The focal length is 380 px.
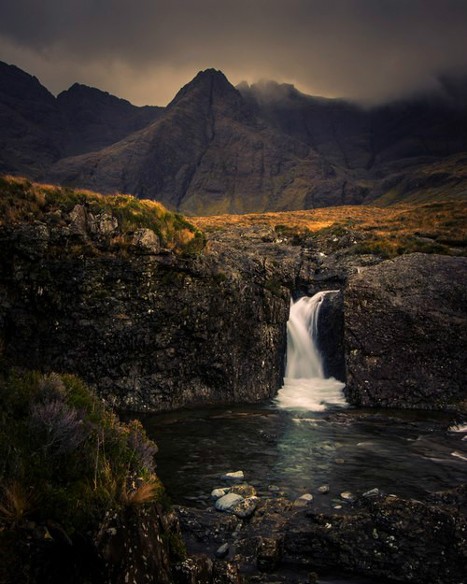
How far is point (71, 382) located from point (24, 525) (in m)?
4.45

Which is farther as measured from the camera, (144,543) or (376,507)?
(376,507)

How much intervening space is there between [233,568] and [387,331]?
16.3 metres

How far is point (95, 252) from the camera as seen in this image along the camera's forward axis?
659 inches

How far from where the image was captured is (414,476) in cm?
1086

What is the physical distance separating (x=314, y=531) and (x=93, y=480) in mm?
4333

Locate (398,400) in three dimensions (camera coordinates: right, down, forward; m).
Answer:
(8.08, 5.31, 18.44)

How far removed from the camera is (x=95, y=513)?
4.63 m

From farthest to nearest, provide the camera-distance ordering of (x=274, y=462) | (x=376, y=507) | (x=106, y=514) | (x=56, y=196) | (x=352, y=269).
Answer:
(x=352, y=269)
(x=56, y=196)
(x=274, y=462)
(x=376, y=507)
(x=106, y=514)

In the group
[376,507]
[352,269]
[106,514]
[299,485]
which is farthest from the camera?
[352,269]

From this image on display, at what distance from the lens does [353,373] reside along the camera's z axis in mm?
19453

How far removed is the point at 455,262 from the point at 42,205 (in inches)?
894

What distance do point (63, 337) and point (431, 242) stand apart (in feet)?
123

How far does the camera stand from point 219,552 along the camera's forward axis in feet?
22.2

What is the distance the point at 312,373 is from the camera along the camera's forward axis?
2450cm

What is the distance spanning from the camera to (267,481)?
10.3m

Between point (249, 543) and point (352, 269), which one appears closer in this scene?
point (249, 543)

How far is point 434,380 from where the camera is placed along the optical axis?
1858cm

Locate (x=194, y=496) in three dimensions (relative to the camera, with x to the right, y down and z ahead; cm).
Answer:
(-97, 511, 939)

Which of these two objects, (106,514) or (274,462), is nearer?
(106,514)

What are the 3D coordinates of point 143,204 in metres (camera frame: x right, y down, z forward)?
(-4.84, -4.72, 20.20)

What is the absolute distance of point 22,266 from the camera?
1514 centimetres

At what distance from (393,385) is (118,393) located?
1325 cm
